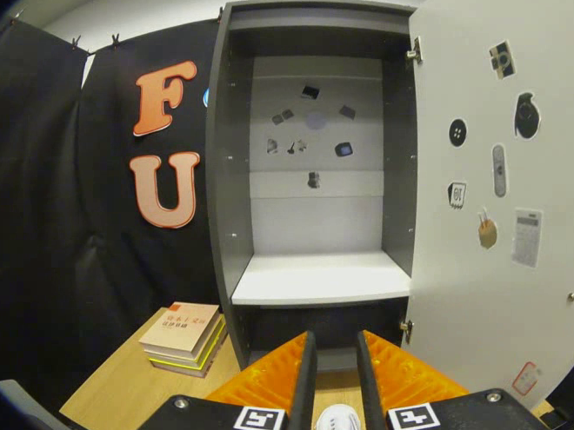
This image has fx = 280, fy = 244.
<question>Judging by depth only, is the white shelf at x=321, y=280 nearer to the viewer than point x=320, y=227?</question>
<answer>yes</answer>
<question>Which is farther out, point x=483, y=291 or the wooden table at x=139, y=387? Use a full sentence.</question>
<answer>From the camera's viewpoint, the farther of point x=483, y=291 and the wooden table at x=139, y=387 is the wooden table at x=139, y=387.</answer>
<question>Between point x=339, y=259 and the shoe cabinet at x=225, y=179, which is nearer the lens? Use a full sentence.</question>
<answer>In this photo, of the shoe cabinet at x=225, y=179 and point x=339, y=259, the one closer to the camera is the shoe cabinet at x=225, y=179.</answer>
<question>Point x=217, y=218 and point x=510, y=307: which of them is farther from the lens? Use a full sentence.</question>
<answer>Of point x=217, y=218 and point x=510, y=307, the camera is farther from point x=217, y=218.</answer>
